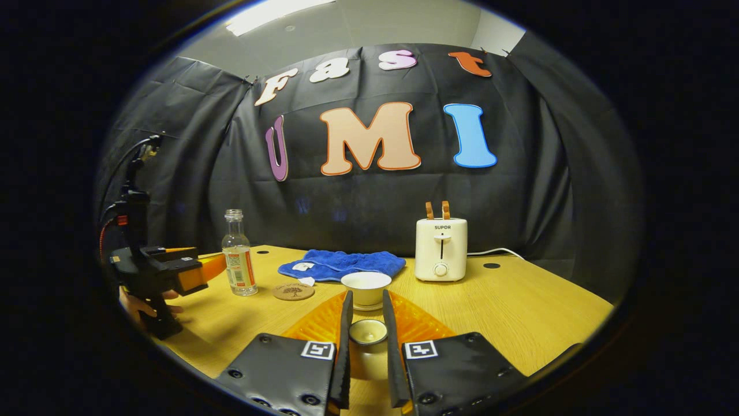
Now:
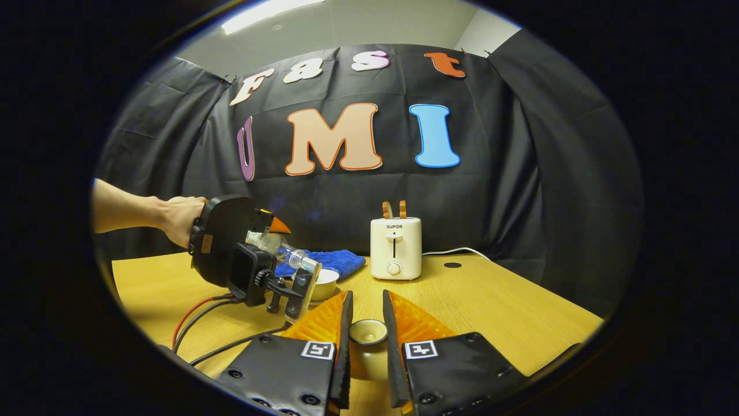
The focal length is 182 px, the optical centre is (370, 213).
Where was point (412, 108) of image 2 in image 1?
[446, 108]
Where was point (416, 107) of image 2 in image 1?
[450, 106]
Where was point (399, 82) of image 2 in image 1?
[430, 81]
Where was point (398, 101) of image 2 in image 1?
[432, 101]
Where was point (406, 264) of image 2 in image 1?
[452, 266]
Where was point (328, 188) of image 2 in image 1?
[365, 188]
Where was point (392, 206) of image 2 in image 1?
[433, 206]
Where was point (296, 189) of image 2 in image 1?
[332, 189]
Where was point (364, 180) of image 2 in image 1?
[403, 180]
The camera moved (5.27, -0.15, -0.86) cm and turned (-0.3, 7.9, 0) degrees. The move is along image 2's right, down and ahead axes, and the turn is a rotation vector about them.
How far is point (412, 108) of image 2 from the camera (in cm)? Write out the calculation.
In image 1: (446, 108)
Lens distortion: too large to triangulate
Depth by eye ≈ 60.4 cm
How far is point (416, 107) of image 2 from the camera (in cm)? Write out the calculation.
In image 1: (450, 106)
Lens distortion: too large to triangulate
Depth by eye ≈ 60.1 cm
